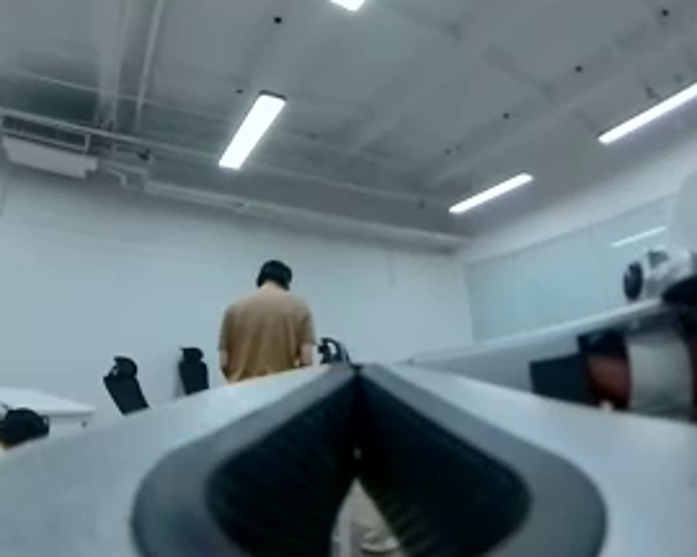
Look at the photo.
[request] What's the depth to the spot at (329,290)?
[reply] It's about 4599 millimetres away.
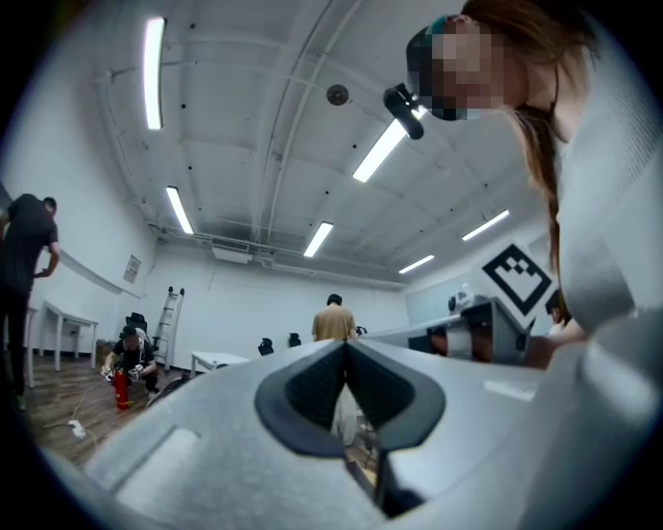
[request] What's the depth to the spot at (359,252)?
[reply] It's about 4709 millimetres away.
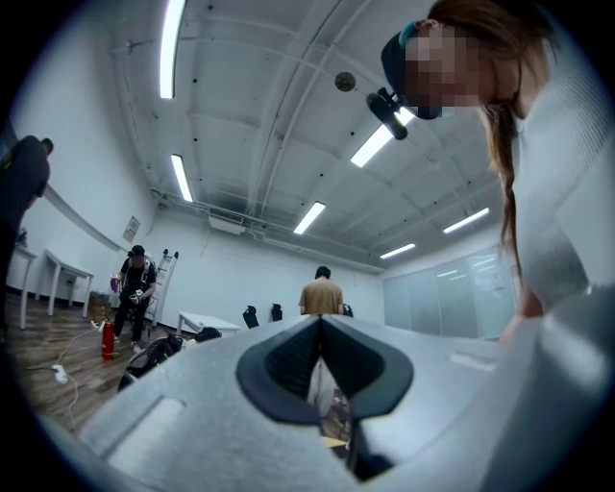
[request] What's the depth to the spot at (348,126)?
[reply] It's about 1743 millimetres away.
